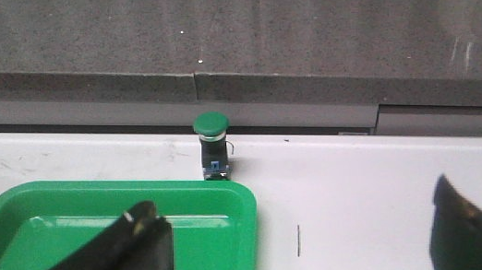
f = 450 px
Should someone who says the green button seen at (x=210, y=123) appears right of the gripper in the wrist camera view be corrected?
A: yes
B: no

A: yes

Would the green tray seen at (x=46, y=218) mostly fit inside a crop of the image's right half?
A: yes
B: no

B: no

